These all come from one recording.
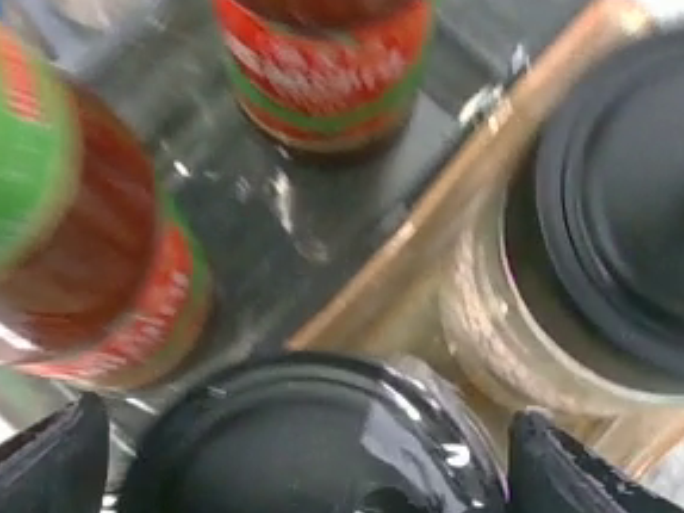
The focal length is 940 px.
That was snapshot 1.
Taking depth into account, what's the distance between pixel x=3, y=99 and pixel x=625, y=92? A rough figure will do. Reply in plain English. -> Around 97 mm.
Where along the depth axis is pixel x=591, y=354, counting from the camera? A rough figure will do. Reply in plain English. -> About 156 mm from the camera.
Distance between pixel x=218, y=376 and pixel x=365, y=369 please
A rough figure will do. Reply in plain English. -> Around 22 mm, point to point.
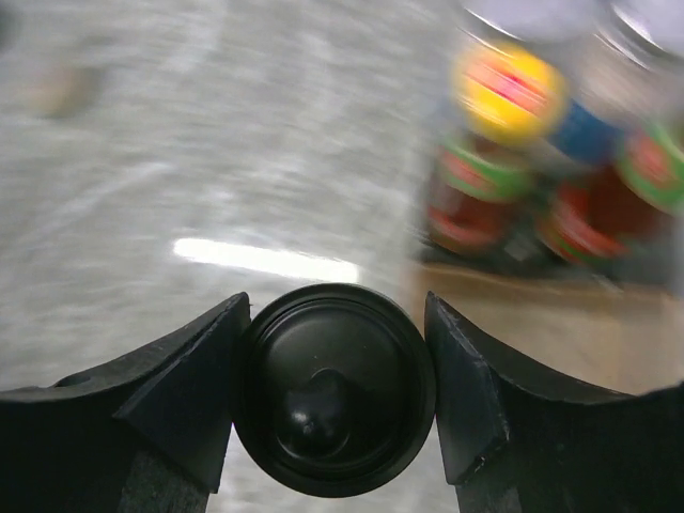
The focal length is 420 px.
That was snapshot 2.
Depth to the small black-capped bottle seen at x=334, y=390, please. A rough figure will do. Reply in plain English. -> About 114 mm.
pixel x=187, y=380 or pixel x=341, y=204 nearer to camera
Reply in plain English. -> Pixel x=187, y=380 is nearer.
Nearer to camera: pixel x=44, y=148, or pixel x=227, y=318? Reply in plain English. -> Pixel x=227, y=318 is closer.
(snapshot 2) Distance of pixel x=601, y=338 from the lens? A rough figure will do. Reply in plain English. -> I'd say 303 mm.
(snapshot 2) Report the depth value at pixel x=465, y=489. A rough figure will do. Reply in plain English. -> 94 mm.
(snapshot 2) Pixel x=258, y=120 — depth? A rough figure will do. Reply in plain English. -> 385 mm from the camera.
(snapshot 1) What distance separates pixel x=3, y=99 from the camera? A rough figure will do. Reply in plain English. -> That's 114 mm.
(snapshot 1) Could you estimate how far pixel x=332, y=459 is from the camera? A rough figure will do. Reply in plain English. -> 133 mm, roughly.
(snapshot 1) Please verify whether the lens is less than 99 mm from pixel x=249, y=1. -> No.
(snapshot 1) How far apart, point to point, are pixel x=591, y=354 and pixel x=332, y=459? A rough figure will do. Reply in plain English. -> ~51 mm
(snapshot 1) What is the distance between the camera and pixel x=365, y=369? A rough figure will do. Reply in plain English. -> Close to 140 mm.
